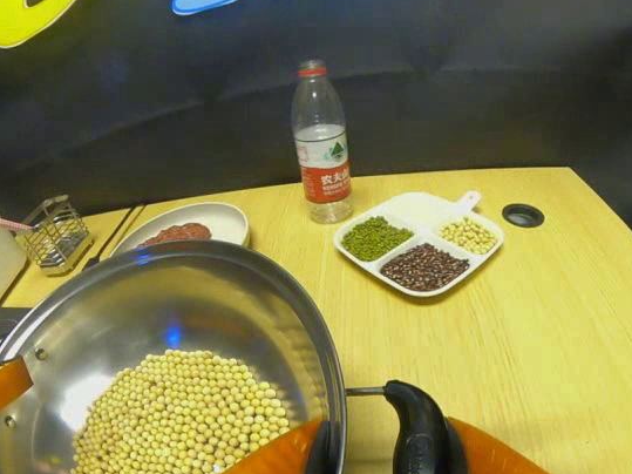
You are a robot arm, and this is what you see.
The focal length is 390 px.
pixel (389, 115) vs pixel (346, 251) nearer camera - pixel (346, 251)
camera range to pixel (576, 88) - 0.417 m
camera depth of pixel (236, 76) - 0.499 m
closest to lens, pixel (285, 386) or pixel (83, 310) - pixel (285, 386)
pixel (83, 310) → pixel (285, 386) length - 0.176 m
estimated 3D distance, pixel (346, 251) to pixel (576, 88) - 0.439 m
pixel (181, 126) depth - 0.551 m
